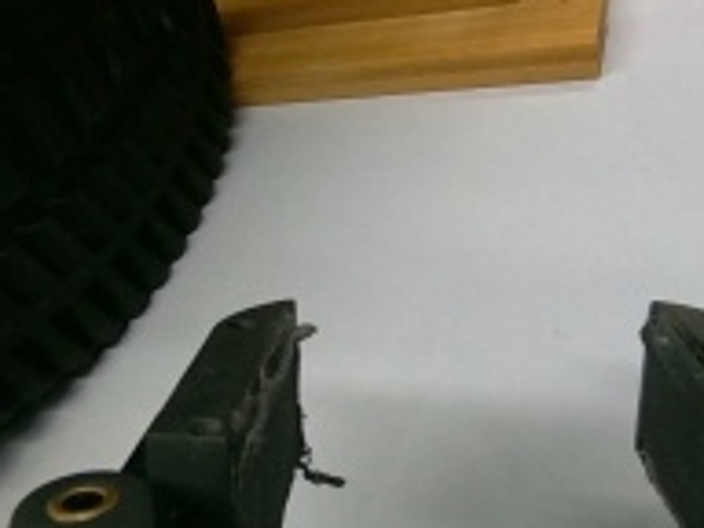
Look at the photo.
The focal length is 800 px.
| the surface at <625, 456> vs the surface at <346, 353> farther | the surface at <346, 353> |
| camera depth of the surface at <1, 100> | 0.152 metres |
| depth reading for the surface at <185, 247> | 0.189 metres |
| the surface at <280, 434> → the surface at <185, 247> length | 0.107 metres |
